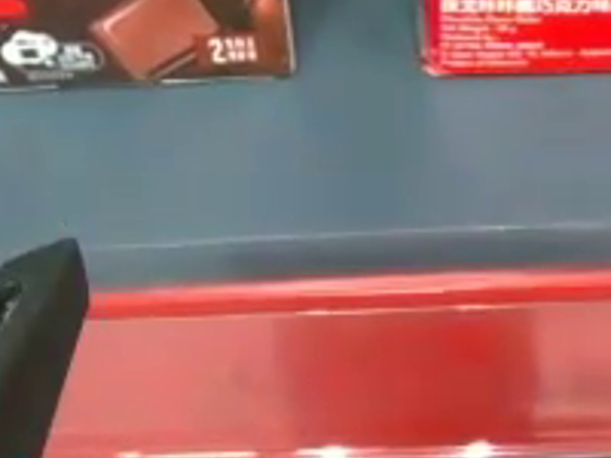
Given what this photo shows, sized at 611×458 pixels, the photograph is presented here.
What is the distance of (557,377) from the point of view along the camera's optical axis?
0.208 metres

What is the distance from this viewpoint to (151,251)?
217 mm

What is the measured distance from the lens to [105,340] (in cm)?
21.6

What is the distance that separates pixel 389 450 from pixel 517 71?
0.322ft

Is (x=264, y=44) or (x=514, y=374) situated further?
(x=264, y=44)

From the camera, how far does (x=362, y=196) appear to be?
22.5cm

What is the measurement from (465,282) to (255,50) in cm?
8.5

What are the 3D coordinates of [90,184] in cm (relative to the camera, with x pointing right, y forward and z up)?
(-4.9, 23.9, 1.0)

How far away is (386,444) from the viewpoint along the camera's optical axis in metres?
0.215

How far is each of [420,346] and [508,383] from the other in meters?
0.021

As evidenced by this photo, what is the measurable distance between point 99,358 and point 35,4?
0.288 feet

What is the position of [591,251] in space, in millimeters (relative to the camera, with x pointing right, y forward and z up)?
(61, 209, -5)

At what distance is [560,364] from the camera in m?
0.208

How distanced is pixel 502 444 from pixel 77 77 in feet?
0.455

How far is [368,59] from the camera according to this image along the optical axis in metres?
0.261

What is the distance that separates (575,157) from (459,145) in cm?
2.7

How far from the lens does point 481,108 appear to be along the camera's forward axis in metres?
0.242

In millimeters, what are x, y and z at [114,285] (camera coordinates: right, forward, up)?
(-40, 220, -12)

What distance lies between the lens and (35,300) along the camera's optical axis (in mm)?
113
